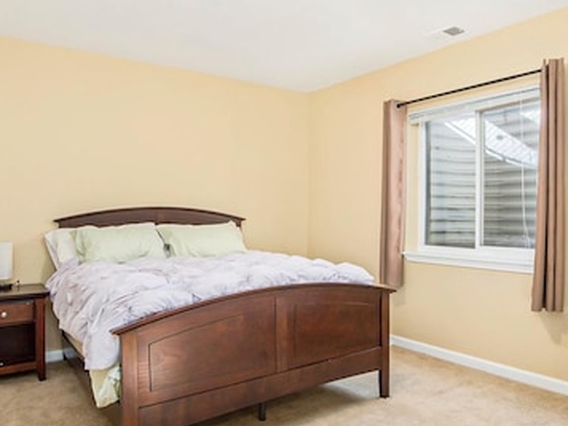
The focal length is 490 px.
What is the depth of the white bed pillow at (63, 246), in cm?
366.0
